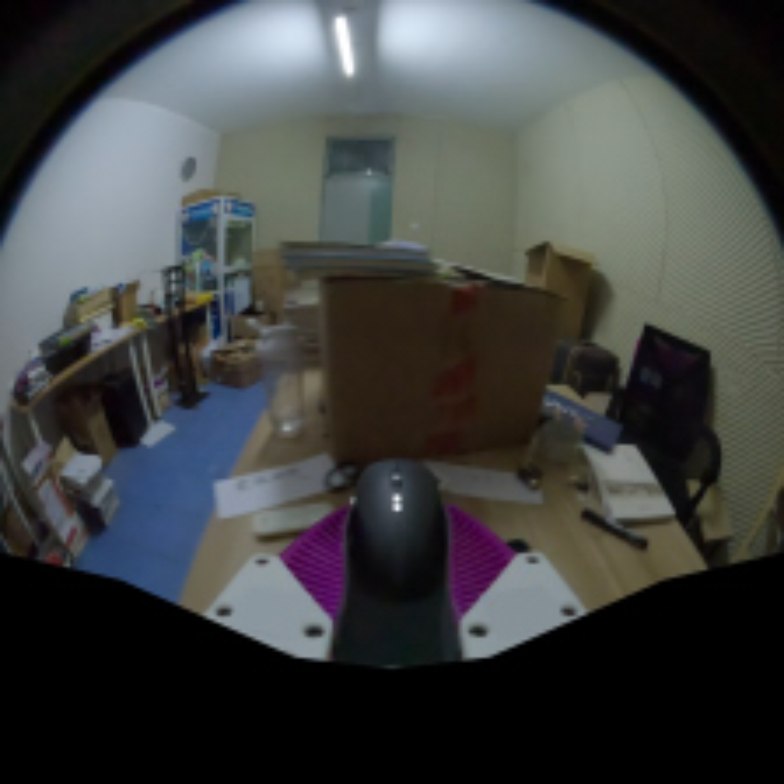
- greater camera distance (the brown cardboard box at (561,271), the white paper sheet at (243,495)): brown cardboard box
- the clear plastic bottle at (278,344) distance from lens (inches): 20
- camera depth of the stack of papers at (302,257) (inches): 15
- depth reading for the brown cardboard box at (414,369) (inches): 18
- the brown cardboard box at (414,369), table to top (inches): 12
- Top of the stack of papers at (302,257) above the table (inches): 14
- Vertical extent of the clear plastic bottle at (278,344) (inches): 8
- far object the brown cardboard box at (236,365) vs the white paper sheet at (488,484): brown cardboard box
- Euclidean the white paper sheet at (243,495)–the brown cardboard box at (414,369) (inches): 13
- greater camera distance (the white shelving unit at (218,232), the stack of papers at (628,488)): white shelving unit
